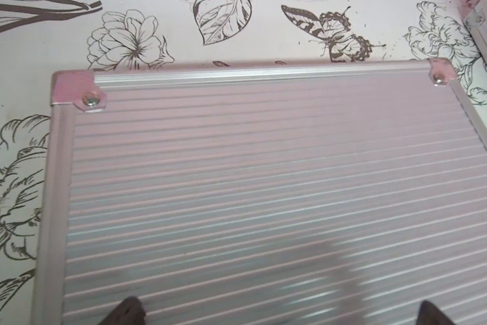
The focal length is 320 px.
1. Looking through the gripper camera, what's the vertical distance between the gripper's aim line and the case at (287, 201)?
1.0cm up
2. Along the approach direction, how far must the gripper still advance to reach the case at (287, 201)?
4.1cm
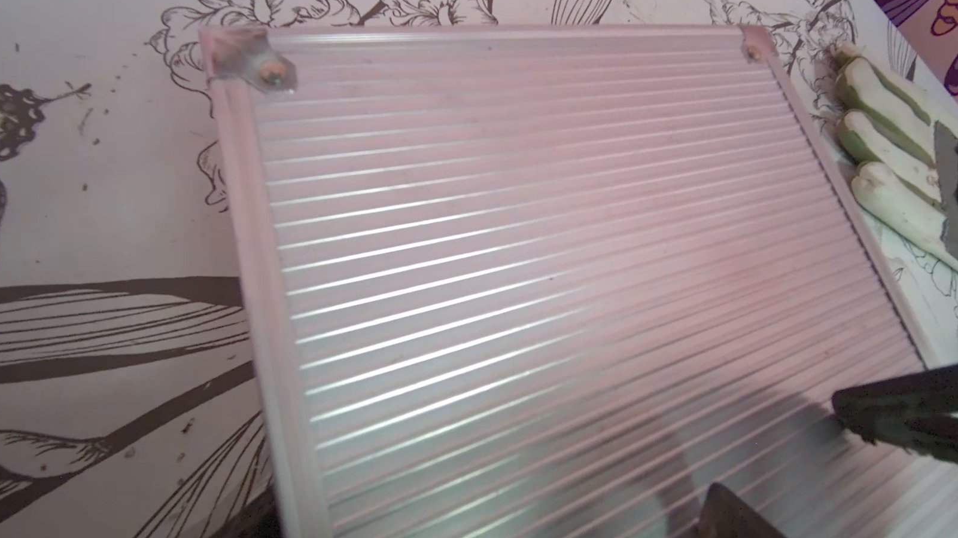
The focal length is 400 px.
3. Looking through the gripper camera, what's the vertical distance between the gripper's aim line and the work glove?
1.3cm up
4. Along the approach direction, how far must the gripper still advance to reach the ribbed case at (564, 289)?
3.1cm
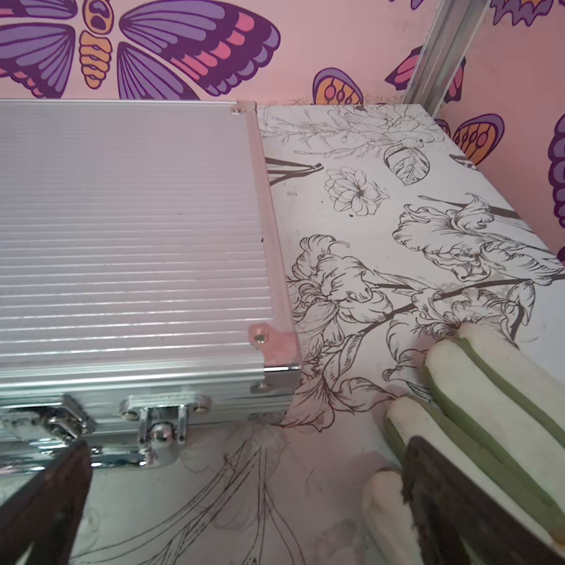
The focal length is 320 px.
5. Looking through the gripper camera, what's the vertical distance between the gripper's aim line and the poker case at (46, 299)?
2.0cm up
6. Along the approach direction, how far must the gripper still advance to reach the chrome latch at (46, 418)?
2.2cm
